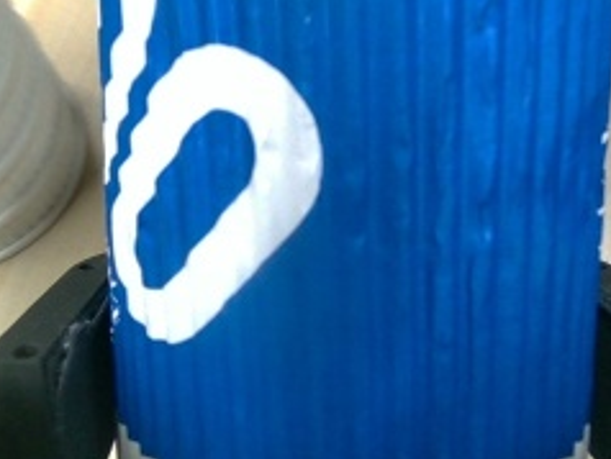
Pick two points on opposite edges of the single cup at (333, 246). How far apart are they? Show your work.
True span ~ 5.2 cm
Opposite edges: (109, 246), (596, 246)
Span in pixels = 596 - 109 = 487 px
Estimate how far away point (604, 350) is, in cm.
7.1
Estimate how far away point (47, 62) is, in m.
0.153
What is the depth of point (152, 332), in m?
0.058
